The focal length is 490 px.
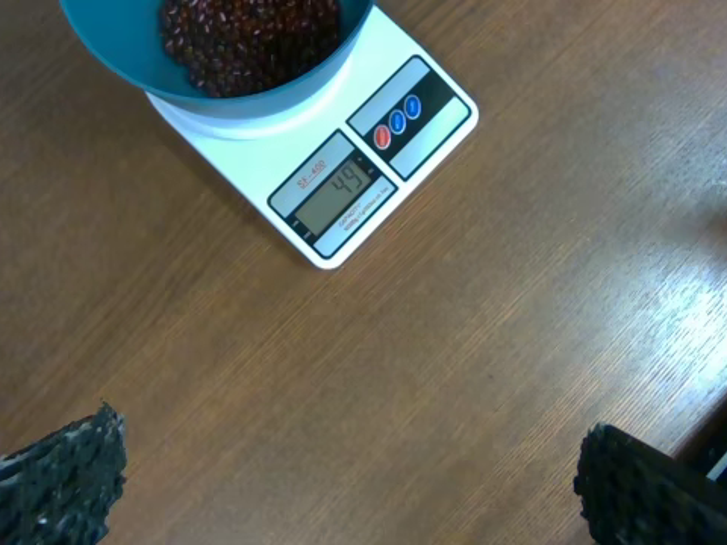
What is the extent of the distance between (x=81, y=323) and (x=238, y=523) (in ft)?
0.55

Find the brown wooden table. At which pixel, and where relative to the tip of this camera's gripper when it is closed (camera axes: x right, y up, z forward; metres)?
(480, 348), offset (0.080, -0.017, 0.234)

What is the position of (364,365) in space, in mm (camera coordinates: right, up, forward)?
(0, -61, 326)

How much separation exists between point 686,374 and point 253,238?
12.10 inches

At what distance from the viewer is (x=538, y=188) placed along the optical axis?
0.34 meters

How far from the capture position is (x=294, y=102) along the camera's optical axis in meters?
0.29

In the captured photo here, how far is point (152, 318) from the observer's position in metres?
0.33

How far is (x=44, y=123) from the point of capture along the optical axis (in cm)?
33.8

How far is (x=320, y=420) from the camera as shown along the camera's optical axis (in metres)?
0.32

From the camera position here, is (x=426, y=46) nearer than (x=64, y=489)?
No

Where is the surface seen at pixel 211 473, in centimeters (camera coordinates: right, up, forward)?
(-9.8, -13.0, 31.6)

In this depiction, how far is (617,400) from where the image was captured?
1.077ft

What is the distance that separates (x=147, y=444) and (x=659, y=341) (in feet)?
1.14

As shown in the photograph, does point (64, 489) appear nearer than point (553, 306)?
Yes

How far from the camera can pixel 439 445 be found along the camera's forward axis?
322 millimetres

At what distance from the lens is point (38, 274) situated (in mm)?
327

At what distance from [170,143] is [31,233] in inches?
4.41
